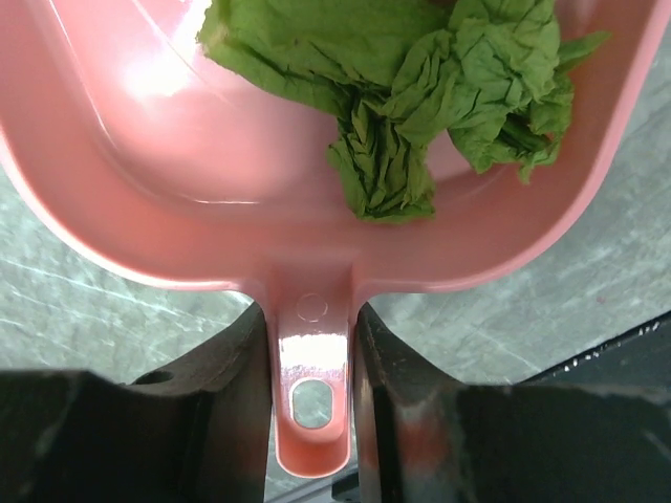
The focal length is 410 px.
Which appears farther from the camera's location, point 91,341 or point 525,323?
point 91,341

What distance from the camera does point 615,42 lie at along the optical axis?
0.282ft

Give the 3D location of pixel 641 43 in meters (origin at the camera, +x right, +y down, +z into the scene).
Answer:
(0.061, -0.042, 0.081)

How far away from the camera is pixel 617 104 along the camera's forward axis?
8.6 cm

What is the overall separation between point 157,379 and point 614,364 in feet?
0.69

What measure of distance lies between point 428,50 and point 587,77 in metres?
0.04

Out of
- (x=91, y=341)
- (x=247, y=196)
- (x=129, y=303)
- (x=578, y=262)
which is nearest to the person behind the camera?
(x=247, y=196)

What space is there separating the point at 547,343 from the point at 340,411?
0.11m

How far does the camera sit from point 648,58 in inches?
3.22

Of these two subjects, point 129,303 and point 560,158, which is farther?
point 129,303

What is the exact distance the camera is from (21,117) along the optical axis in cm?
9.2

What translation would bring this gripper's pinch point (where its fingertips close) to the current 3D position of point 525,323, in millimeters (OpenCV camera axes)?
(91, 13, 31)

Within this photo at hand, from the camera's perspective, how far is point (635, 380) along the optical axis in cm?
20.7

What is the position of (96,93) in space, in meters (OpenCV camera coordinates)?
(-0.065, -0.044, 0.112)

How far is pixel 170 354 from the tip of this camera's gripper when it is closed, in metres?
0.10

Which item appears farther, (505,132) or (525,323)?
(525,323)

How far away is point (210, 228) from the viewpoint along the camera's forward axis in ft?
0.41

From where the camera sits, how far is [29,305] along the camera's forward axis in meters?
0.18

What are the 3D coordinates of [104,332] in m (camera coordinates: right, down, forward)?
(-0.111, 0.038, 0.196)

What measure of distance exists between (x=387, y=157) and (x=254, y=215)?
4.8cm

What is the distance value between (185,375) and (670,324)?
200 millimetres

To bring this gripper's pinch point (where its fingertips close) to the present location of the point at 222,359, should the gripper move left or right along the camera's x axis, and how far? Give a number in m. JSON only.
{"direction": "left", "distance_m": 0.018}

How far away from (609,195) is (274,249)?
11.0 cm

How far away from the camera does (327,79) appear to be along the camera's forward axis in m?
0.10

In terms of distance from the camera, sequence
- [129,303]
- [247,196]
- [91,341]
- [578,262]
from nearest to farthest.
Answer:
1. [247,196]
2. [578,262]
3. [129,303]
4. [91,341]

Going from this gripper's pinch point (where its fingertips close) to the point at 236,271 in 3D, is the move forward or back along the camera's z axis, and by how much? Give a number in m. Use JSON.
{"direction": "back", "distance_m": 0.035}

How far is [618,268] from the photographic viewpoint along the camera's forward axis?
155 millimetres
